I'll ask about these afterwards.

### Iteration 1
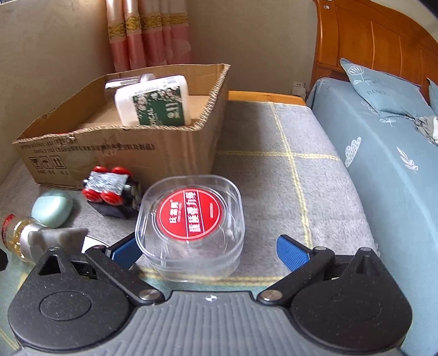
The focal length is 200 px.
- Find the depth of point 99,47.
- 49.2 cm
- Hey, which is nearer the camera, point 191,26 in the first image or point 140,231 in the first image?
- point 140,231 in the first image
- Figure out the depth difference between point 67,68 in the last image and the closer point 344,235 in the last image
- 22.3 cm

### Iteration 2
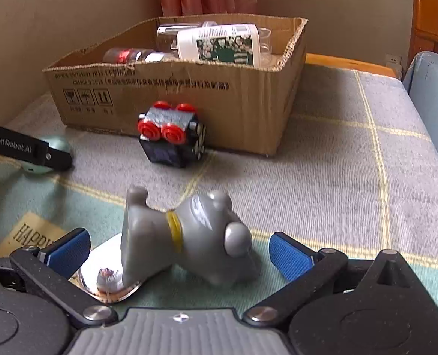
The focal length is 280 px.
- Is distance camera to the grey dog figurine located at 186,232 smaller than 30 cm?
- yes
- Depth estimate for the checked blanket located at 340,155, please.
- 22.8 cm
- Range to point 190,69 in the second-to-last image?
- 33.0 cm
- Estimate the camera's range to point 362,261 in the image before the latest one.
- 7.1 cm
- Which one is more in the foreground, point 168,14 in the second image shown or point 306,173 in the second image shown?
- point 306,173 in the second image shown
